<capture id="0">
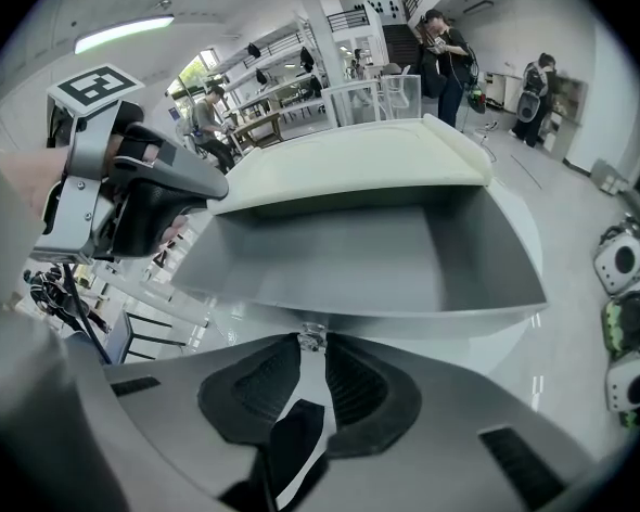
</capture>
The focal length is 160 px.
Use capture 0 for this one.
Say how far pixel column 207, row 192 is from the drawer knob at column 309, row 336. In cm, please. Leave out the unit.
15.1
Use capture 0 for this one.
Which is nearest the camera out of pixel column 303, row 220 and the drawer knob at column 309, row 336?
drawer knob at column 309, row 336
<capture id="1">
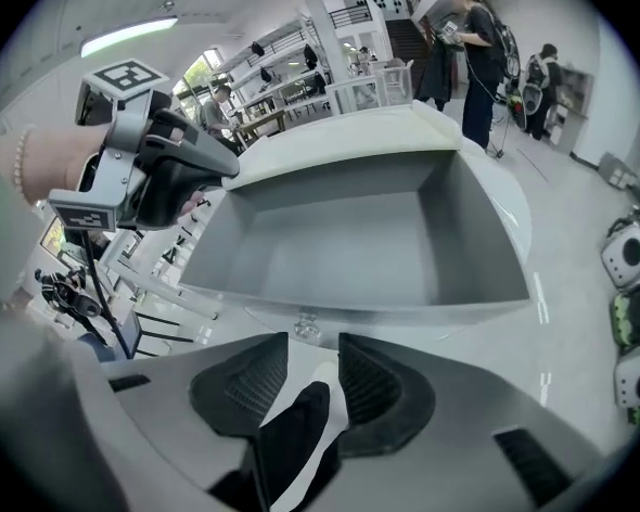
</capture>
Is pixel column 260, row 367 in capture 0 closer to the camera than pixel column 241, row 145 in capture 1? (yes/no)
yes
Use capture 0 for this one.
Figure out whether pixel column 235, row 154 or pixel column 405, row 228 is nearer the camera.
pixel column 405, row 228
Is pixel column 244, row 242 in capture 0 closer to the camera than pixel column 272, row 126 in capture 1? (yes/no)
yes
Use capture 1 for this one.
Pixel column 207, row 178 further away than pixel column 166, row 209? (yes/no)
yes
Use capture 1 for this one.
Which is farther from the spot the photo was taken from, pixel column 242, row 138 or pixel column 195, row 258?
pixel column 242, row 138
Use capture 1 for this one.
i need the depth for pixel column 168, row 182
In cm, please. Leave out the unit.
11.6
